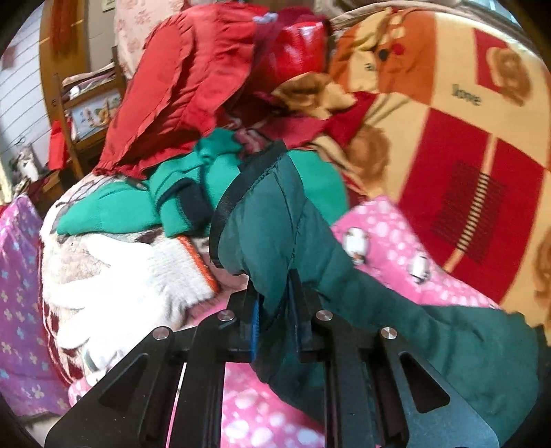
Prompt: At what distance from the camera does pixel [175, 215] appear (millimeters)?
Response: It's roughly 188 mm from the lens.

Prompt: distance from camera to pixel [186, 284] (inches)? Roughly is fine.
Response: It's roughly 7 in from the lens.

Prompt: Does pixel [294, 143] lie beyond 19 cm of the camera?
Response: Yep

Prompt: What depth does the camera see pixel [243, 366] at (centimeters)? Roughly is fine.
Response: Close to 16 cm.

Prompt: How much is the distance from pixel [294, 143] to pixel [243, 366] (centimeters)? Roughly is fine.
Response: It's about 28 cm.

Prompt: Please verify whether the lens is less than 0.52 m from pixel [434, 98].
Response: Yep

